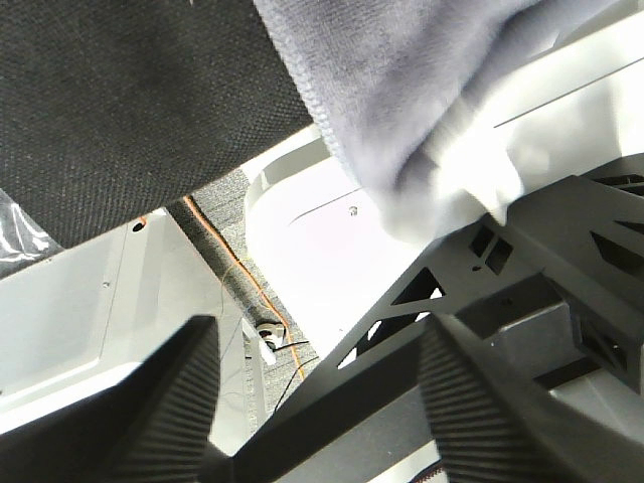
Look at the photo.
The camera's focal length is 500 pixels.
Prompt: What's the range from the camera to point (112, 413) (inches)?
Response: 3.0

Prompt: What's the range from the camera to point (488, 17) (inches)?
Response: 6.7

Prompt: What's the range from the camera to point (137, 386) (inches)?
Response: 3.3

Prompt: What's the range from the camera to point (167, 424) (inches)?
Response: 3.3

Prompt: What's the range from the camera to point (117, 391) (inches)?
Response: 3.2

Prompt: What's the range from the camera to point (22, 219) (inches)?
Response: 7.1

